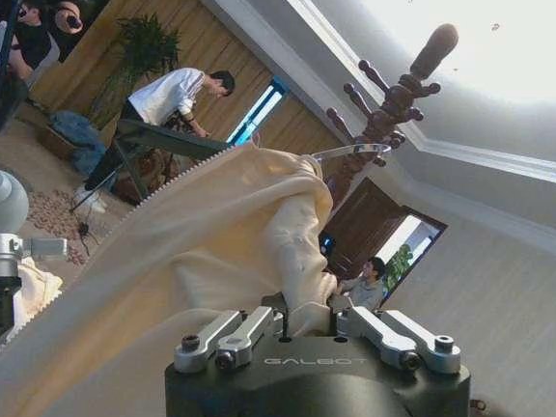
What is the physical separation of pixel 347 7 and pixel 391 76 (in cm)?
79.9

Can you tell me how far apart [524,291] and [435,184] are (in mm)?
1858

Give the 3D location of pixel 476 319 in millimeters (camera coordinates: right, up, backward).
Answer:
(2012, -1133, -3739)

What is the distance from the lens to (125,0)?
4.42m

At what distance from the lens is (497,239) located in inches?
160.54

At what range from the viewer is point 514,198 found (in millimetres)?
3631

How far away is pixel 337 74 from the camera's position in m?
4.21

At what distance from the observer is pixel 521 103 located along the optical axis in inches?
101.51

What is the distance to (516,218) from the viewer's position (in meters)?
4.01

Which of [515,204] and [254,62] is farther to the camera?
[254,62]

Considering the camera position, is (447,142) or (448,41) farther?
(447,142)

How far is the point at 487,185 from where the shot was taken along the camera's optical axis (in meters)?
3.81

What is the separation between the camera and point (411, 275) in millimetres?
4716

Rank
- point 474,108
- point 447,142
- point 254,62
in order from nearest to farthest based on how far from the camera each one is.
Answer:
point 474,108
point 447,142
point 254,62

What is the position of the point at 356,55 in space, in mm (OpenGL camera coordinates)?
(789, 1528, -3784)

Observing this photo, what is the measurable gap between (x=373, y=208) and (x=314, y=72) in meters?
2.09

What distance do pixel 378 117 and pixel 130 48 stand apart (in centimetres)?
398.1

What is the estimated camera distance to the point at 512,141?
3068mm

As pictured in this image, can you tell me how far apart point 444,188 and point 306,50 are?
2470mm

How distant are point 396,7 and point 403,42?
1.223ft

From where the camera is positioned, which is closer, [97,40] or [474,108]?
[474,108]

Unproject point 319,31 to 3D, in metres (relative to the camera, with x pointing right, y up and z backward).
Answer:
(0.407, 1.704, -3.653)

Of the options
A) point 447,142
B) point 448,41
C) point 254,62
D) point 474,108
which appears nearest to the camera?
point 448,41
